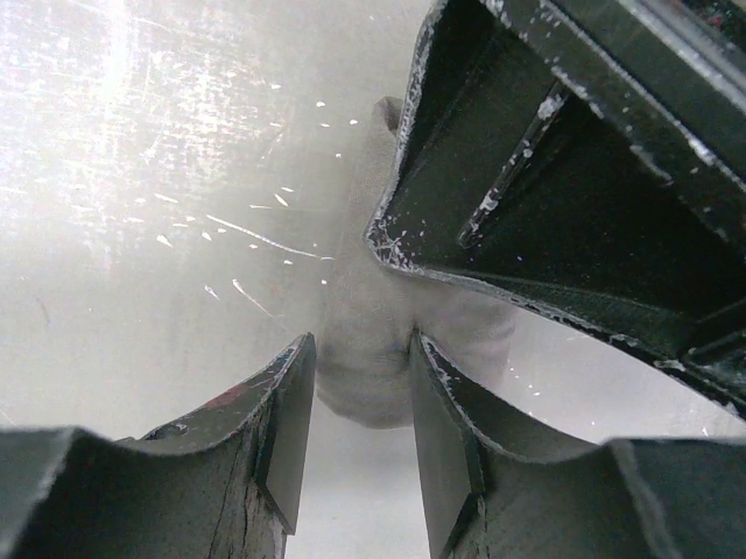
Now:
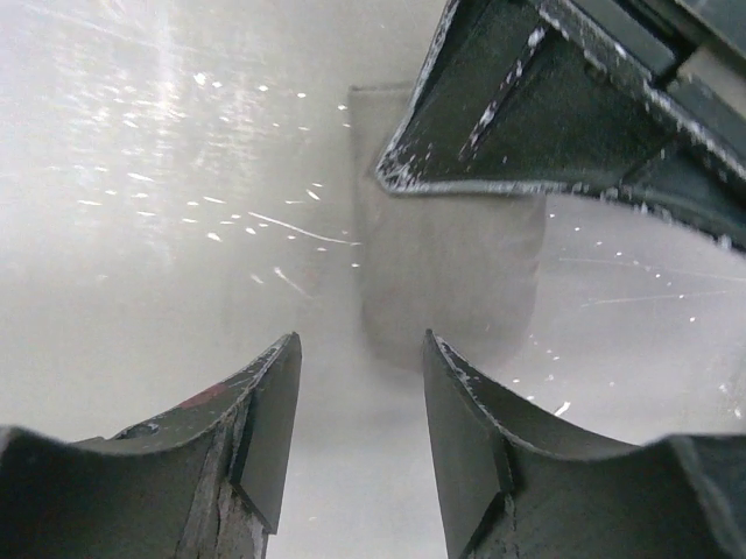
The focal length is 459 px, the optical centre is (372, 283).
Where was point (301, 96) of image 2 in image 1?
[275, 87]
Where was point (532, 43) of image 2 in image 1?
moved
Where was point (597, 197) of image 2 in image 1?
moved
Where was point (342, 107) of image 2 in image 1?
[320, 104]
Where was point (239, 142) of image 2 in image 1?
[199, 134]
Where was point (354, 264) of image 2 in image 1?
[324, 281]
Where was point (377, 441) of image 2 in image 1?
[337, 479]
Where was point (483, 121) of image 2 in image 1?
moved
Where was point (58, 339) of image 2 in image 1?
out of view
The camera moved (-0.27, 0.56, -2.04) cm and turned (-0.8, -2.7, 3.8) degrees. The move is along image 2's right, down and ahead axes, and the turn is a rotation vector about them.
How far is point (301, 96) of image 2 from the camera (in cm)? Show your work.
In image 1: (275, 87)
Lens distortion: small
Corrected for the turn = (275, 87) rotated by (0.8, 2.7, -3.8) degrees = (284, 87)
Shift in x = 284 - 301 = -17 px
Pixels from centre = 284 - 372 = -88 px
Depth = (focal length * move right - pixels from centre * move ahead) / shift = (459 * (-0.27) - (-88) * (-2.04)) / (-17) = (-123.93 - 179.52) / (-17) = -303.45 / (-17) = 17.8 cm
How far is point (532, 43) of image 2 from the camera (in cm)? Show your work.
In image 1: it moved, so can't triangulate
Estimated depth: about 10.7 cm
